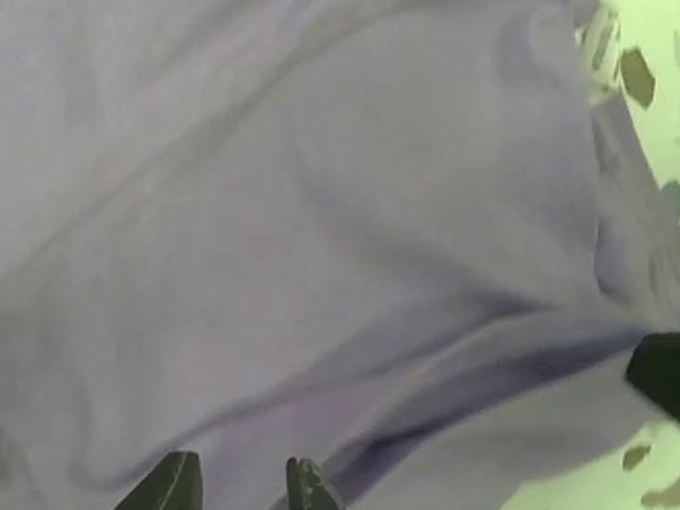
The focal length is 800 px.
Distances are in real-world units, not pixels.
Compute the norm of the vector from the spot at pixel (461, 306) to the spot at pixel (314, 437).
Answer: 6.5 centimeters
How far into the scene is the spot at pixel (388, 214), counting from the camera?
Answer: 25.4 centimeters
Does the spot at pixel (103, 54) sit beyond the 30 centimeters mark from the camera? Write 1 for yes and 0 for no.
Answer: 0
Where along the depth axis is the spot at pixel (461, 306), counting from the camera?
Answer: 26.4 centimeters
How far back from the lens is the spot at pixel (603, 211)?
Answer: 27.4 centimeters
Not the pixel distance, the real one: how far is the spot at pixel (328, 50) from the spot at pixel (388, 214)?
Answer: 5.2 centimeters
